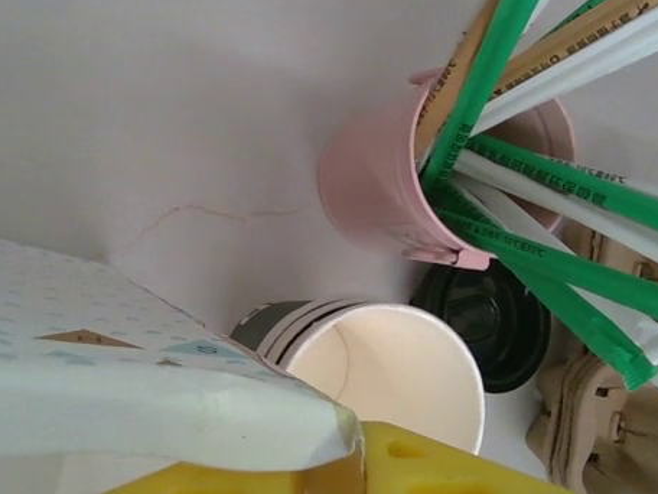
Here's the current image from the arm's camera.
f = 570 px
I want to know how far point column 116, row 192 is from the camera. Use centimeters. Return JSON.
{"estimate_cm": 30.7}
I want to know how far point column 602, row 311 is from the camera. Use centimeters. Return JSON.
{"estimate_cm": 21.9}
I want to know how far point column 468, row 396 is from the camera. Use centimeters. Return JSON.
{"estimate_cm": 22.4}
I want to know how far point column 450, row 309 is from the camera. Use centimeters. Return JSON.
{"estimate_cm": 35.5}
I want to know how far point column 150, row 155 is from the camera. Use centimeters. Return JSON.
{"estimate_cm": 31.4}
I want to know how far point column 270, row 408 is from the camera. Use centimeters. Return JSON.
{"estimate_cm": 7.0}
